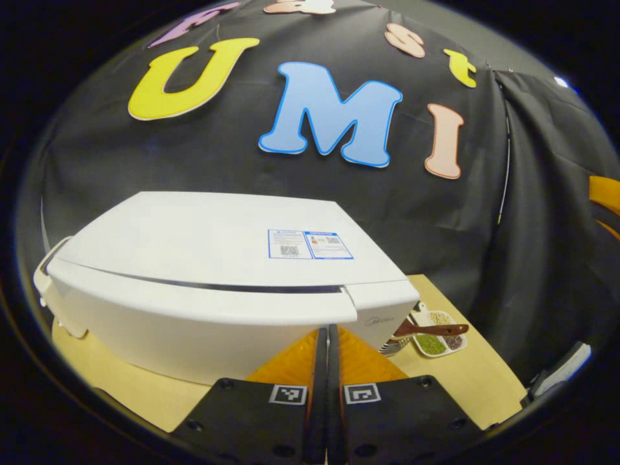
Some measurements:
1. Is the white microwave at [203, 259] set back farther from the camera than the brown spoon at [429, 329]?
No.
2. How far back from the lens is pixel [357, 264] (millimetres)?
213 millimetres.
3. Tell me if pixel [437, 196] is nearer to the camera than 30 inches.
Yes.
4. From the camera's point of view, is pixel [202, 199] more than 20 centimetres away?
Yes.
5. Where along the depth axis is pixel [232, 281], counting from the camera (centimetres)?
15.9 centimetres.
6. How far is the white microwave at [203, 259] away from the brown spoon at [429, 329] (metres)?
0.358 metres.
